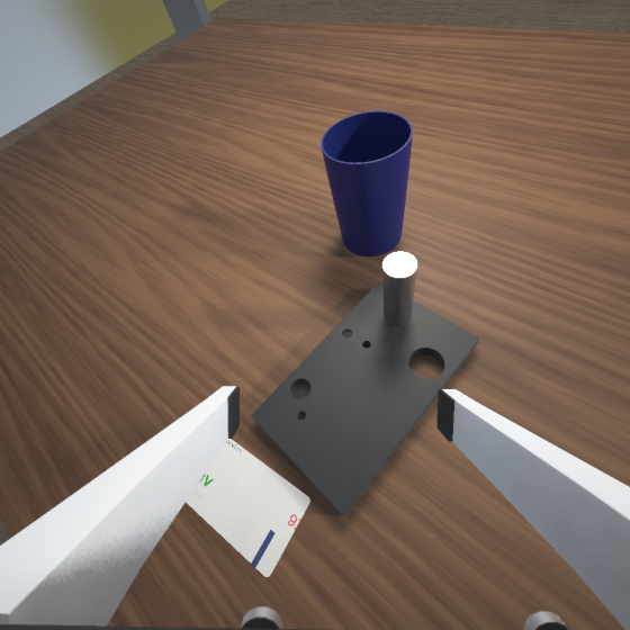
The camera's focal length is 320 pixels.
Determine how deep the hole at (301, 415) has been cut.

0.5 centimetres

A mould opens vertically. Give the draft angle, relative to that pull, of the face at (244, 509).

90 deg

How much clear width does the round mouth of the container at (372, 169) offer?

7.1 centimetres

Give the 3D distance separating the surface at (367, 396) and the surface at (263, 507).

11.0 centimetres

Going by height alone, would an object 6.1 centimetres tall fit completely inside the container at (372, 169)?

yes

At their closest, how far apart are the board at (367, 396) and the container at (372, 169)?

4.2 centimetres

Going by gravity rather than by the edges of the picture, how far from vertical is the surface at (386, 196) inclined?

3 deg

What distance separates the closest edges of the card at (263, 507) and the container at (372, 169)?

21.6 centimetres

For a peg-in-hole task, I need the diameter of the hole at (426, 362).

2.7 centimetres

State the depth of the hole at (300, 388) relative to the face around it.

0.8 centimetres

